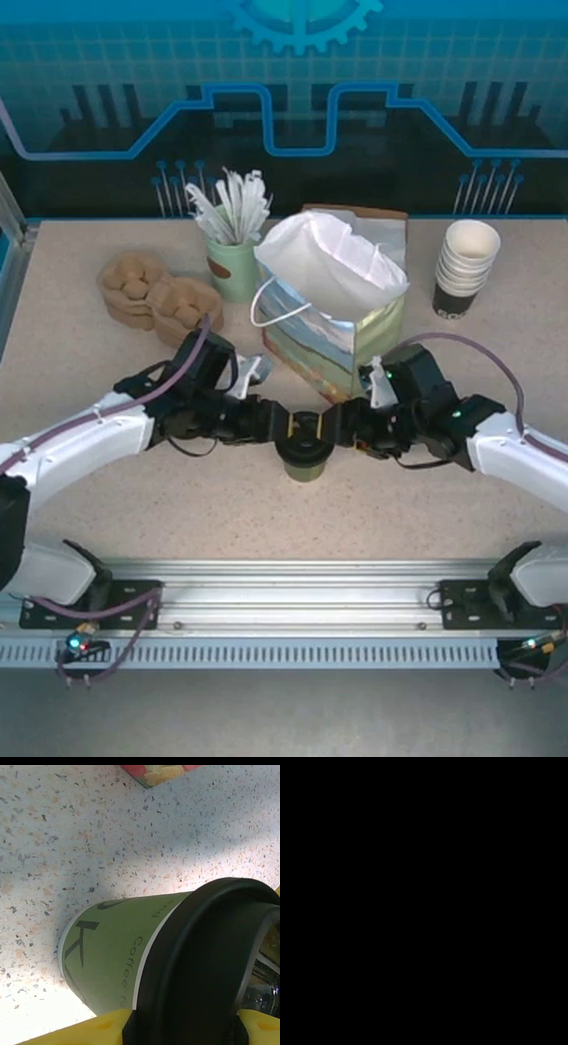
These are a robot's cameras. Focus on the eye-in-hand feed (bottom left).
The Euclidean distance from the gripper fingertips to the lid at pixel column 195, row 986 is 1.8 cm.
